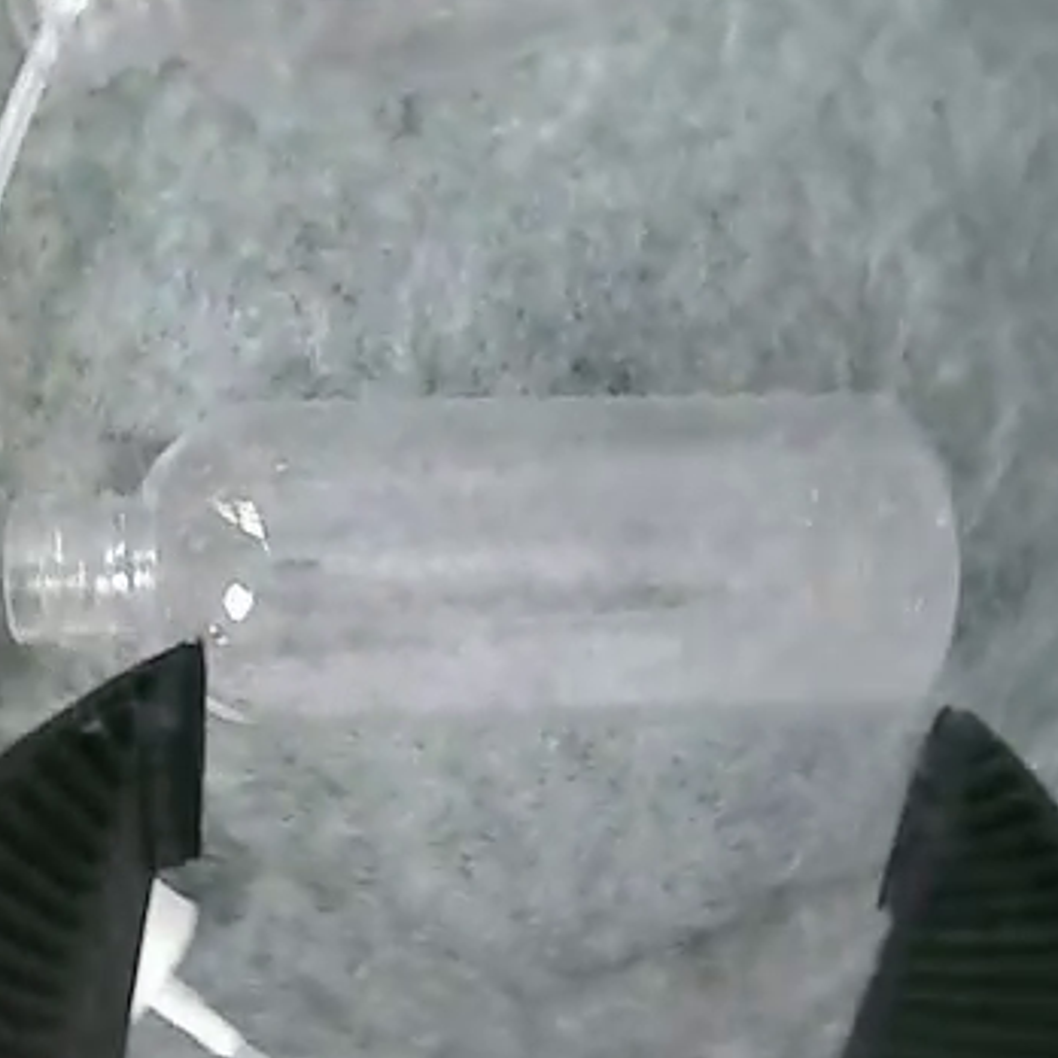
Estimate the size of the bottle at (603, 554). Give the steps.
True size ≈ 13.6 cm
Edge pixels: (4, 566), (955, 547)
Size in the image = √((955 − 4)² + (566 − 547)²) = 951 px
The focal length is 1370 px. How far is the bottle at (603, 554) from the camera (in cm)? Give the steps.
Depth = focal length × true size / size in the image = 1370 × 13.6 / 951 = 19.6 cm
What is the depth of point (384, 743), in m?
0.201
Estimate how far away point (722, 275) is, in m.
0.187
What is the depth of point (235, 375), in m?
0.186
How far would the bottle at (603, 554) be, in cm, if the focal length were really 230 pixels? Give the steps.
Depth = focal length × true size / size in the image = 230 × 13.6 / 951 = 3.3 cm
